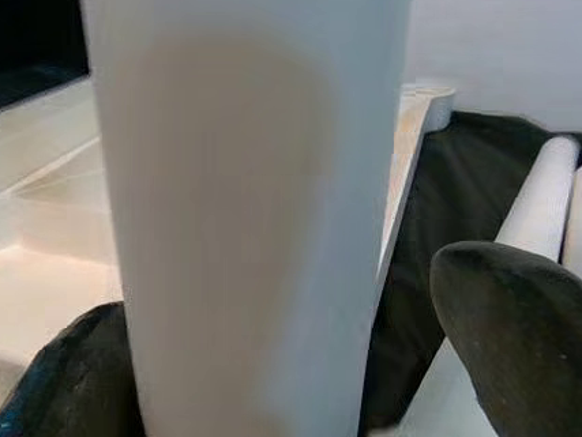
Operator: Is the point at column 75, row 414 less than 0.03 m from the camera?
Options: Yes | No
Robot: No
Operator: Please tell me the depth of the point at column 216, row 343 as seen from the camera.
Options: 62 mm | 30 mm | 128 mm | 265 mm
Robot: 62 mm
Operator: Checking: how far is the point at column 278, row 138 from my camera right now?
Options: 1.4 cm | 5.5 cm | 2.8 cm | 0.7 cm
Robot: 5.5 cm
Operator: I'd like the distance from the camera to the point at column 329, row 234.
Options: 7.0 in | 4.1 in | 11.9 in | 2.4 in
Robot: 2.4 in
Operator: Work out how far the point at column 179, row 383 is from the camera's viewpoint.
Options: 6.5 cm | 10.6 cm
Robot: 6.5 cm
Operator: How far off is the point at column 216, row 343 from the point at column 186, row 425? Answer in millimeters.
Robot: 13 mm
